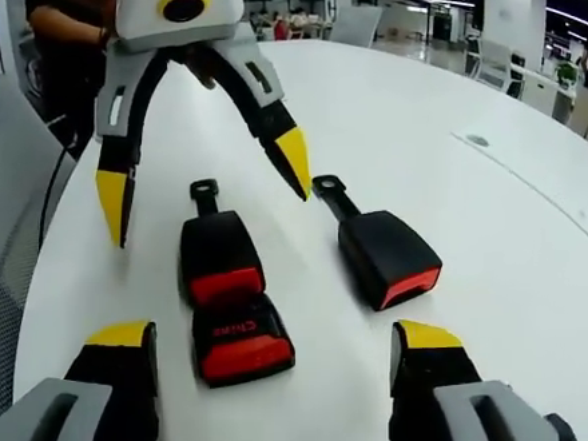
What's the distance to the spot at x=122, y=63 from the camera position? [millimetres] No need to be exact. Number only.
137

Can you see whether the spot at x=308, y=394 or the spot at x=314, y=215 is farther from the camera?
spot at x=314, y=215

how far away is the spot at x=451, y=235 from the camera in this shot
[millimetres] No need to be exact. Number only.
227

What's the range from the camera to the spot at x=385, y=130? [millimetres] No need to be exact. Number only.
402

What's the z-distance of the spot at x=305, y=30 from the camera? [millimetres] No need to be exact. Number only.
4261

